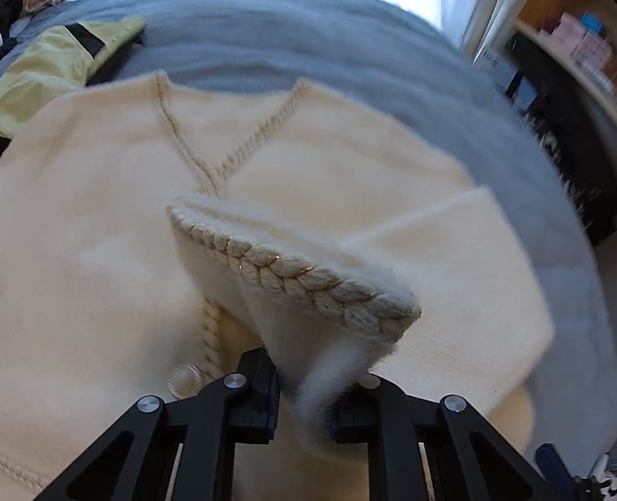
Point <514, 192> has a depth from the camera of 325 mm.
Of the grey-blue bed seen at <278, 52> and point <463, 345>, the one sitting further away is the grey-blue bed seen at <278, 52>.
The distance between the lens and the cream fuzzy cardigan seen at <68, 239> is 153 mm.
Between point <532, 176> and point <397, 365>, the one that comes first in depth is point <397, 365>.
